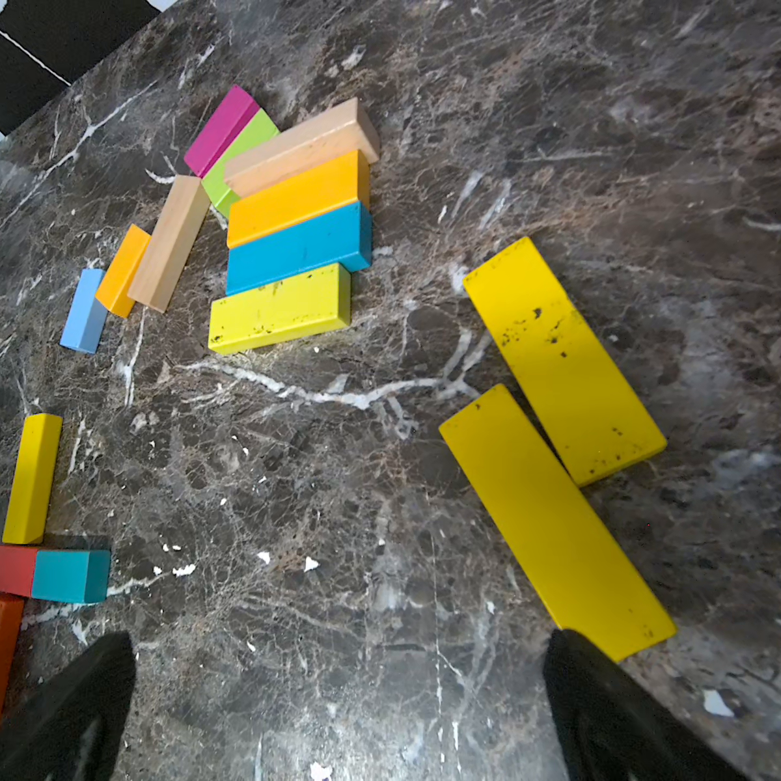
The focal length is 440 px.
Input: How much is the width of the yellow block at (x=588, y=584)? Round it.
Output: 3 cm
Input: Checking: how far is the yellow wooden brick at (x=332, y=185) from the yellow block at (x=588, y=584)? Round it.
Output: 21 cm
